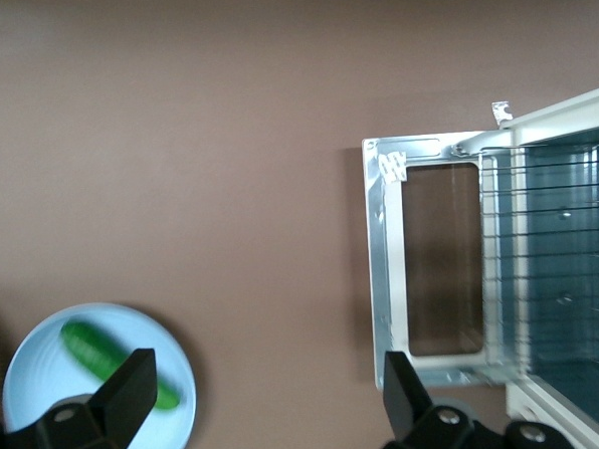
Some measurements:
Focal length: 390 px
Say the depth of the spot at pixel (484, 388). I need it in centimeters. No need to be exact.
49
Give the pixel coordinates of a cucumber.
(86, 344)
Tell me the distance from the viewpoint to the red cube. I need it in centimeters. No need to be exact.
No red cube in this image
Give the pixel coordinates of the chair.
No chair visible
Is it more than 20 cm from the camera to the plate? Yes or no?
Yes
